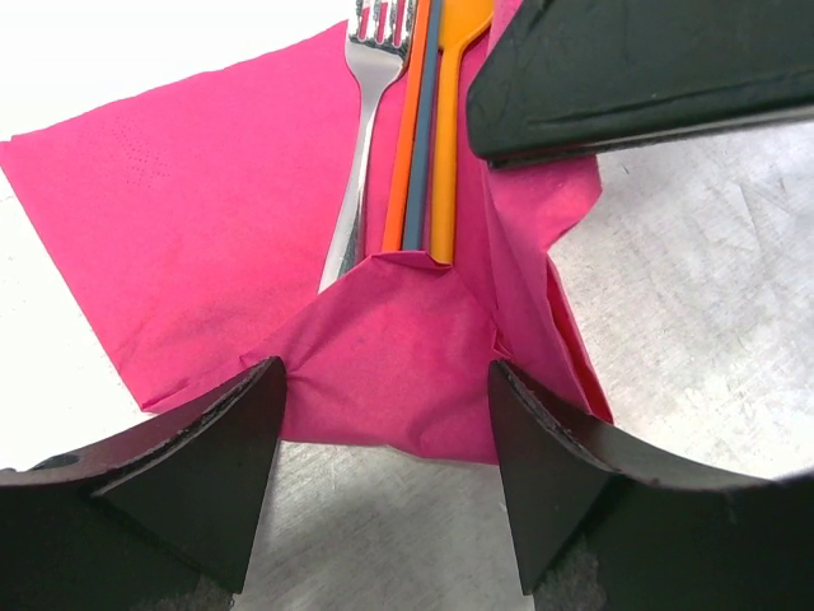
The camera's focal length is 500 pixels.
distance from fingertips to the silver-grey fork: 120mm
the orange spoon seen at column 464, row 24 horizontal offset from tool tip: 27mm right
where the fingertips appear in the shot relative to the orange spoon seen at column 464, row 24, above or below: below
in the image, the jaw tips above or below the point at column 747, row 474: above
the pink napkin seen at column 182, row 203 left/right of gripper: left
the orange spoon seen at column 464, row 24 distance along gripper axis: 128mm
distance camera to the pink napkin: 166mm
